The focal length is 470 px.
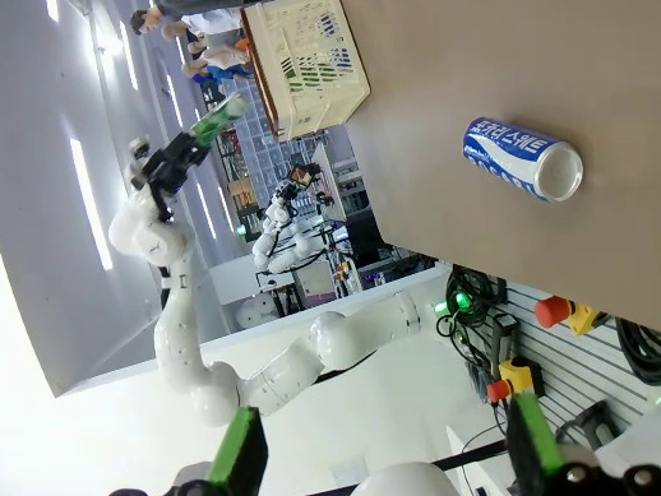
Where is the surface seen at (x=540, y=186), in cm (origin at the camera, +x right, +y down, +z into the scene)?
(16.5, -5.0, 33.9)

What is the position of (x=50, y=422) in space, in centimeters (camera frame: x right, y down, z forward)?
(-119.8, 72.9, 162.9)

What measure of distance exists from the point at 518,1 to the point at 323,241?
2.170 meters

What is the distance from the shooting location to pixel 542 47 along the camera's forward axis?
355 millimetres

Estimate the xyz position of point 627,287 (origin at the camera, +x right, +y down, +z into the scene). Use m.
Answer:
(0.254, 0.032, 0.340)

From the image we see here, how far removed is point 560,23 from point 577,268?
0.234 m

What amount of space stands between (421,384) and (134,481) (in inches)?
47.65

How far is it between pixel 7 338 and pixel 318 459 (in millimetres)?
1479

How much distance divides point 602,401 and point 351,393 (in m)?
1.088

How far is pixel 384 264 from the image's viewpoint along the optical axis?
2.602 m

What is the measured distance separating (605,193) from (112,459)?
1.912 meters

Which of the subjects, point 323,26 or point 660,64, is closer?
point 660,64

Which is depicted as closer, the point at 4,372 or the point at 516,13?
the point at 516,13

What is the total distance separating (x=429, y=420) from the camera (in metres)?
1.576

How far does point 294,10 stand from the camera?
2.699 ft

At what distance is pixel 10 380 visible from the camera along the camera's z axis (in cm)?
171.3

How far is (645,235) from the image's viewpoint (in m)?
0.303

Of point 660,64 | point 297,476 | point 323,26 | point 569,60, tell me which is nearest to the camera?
point 660,64

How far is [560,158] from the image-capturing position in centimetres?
35.0

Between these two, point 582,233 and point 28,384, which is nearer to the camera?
point 582,233

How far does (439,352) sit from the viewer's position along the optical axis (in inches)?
61.45

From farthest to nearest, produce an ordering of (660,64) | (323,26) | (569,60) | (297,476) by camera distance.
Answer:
(297,476) → (323,26) → (569,60) → (660,64)

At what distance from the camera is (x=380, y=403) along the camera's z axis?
5.132ft
